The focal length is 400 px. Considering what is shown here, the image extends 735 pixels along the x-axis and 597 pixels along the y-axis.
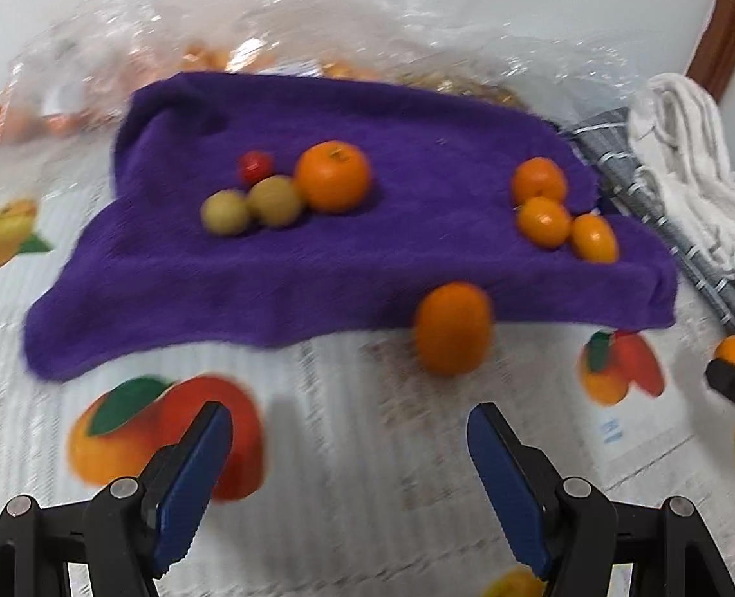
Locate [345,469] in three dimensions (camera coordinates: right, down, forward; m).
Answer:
(-0.008, 0.065, 0.140)

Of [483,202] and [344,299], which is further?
[483,202]

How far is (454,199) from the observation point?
10.19 inches

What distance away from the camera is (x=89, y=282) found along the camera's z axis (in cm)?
12.6

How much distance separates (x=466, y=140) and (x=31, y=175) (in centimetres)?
36.0

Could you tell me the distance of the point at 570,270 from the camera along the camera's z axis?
0.619ft

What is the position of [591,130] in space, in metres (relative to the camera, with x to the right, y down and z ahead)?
(0.245, -0.183, 0.353)

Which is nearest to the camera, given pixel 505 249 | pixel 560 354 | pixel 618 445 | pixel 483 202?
pixel 618 445

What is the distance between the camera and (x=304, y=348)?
0.169 meters

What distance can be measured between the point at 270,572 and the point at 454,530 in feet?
0.230

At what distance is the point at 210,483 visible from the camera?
87 millimetres

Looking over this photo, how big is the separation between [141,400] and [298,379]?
0.218ft

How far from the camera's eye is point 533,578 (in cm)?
11.9

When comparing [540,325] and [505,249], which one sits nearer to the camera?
[540,325]

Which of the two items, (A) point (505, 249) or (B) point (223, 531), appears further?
(A) point (505, 249)

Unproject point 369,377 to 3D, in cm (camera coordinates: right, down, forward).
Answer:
(0.1, 3.4, 16.7)

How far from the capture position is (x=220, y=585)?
10.1 cm

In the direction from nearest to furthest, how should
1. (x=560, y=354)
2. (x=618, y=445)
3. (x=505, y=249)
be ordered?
(x=618, y=445), (x=560, y=354), (x=505, y=249)

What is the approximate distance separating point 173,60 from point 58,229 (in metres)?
0.171

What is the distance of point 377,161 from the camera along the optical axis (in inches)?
10.65

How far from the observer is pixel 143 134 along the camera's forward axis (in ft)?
0.634

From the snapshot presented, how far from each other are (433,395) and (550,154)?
26.4 cm

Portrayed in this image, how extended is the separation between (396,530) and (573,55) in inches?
16.54
